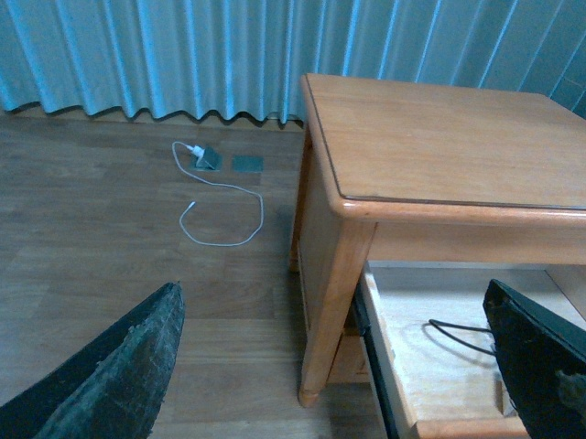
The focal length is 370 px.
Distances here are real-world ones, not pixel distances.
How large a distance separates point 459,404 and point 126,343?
17.94 inches

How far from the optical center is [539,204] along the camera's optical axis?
1.298 feet

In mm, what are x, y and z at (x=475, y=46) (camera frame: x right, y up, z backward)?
(747, 731, -1477)

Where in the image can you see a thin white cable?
(221, 245)

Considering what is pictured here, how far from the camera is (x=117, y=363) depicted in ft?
0.236

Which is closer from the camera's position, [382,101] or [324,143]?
[324,143]

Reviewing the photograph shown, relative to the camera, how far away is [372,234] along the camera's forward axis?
1.320 feet

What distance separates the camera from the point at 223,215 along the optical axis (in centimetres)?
114.8

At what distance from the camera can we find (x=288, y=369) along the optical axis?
76.5cm

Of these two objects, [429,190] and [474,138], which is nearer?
[429,190]

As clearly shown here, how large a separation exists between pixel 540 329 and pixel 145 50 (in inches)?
63.60

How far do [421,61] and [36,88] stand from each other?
5.196ft

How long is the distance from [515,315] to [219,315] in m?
0.824

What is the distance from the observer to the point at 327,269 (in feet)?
1.538

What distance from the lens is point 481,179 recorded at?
1.394ft

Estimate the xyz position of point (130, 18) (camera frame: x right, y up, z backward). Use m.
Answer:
(-0.604, 0.769, -1.347)

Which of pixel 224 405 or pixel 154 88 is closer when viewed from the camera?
pixel 224 405

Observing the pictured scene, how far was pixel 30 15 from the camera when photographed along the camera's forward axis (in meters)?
1.315
